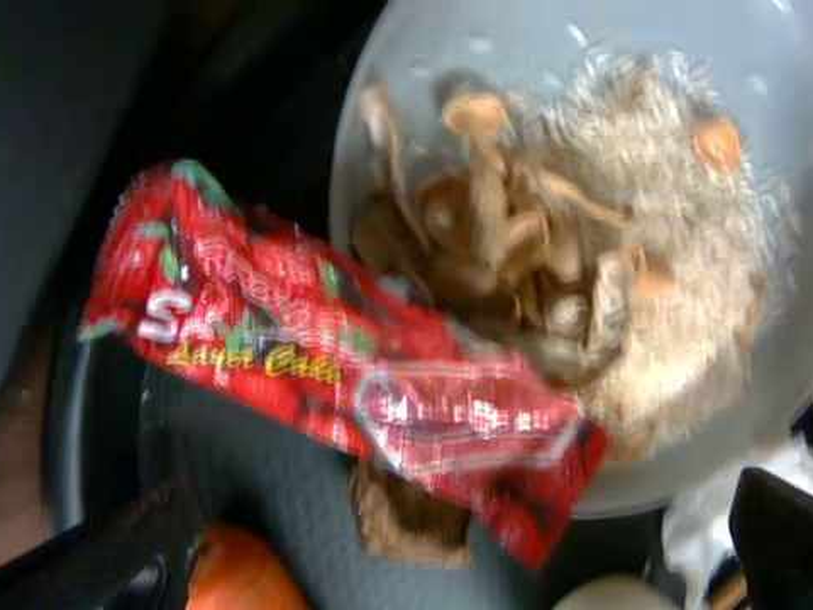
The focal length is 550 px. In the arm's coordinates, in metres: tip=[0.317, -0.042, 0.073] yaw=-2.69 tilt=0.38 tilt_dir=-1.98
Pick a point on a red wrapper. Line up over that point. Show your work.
Red wrapper: pixel (241, 305)
Where the gripper would land: (434, 442)
Error right in the picture ≈ -0.036 m
Error up in the picture ≈ 0.031 m
Picture right, in the arm's axes = (cos(yaw), sin(yaw)) = (cos(-2.69), sin(-2.69)) = (-0.900, -0.436)
Picture up, in the arm's axes = (-sin(yaw), cos(yaw)) = (0.436, -0.900)
Move = error right × picture right + error up × picture up = -0.036 × (-0.900, -0.436) + 0.031 × (0.436, -0.900) = (0.046, -0.012) m
Target = tip + move = (0.317, -0.042) + (0.046, -0.012) = (0.363, -0.054) m
Length of the move = √(0.046² + (-0.012)²) = 0.048 m
Already lined up (within 0.02 m)? 0.048 ≥ 0.02, so no
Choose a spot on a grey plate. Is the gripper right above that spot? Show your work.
Grey plate: pixel (795, 53)
Where the gripper would land: (434, 442)
Error right in the picture ≈ 0.131 m
Error up in the picture ≈ 0.096 m
Picture right, in the arm's axes = (cos(yaw), sin(yaw)) = (cos(-2.69), sin(-2.69)) = (-0.900, -0.436)
Picture up, in the arm's axes = (-sin(yaw), cos(yaw)) = (0.436, -0.900)
Move = error right × picture right + error up × picture up = 0.131 × (-0.900, -0.436) + 0.096 × (0.436, -0.900) = (-0.076, -0.144) m
Target = tip + move = (0.317, -0.042) + (-0.076, -0.144) = (0.241, -0.186) m
Length of the move = √((-0.076)² + (-0.144)²) = 0.163 m
Lined up (within 0.02 m)? 0.163 ≥ 0.02, so no
